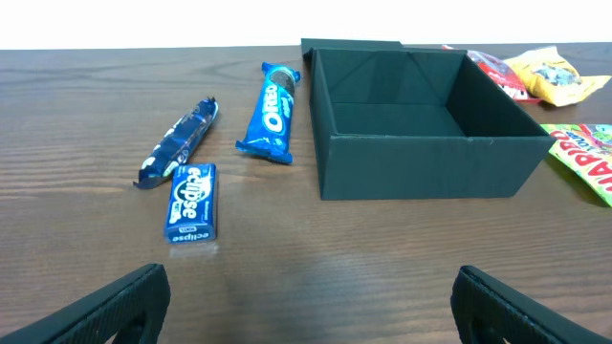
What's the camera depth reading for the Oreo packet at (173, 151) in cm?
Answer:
31.0 cm
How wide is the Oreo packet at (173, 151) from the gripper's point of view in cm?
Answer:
3.2 cm
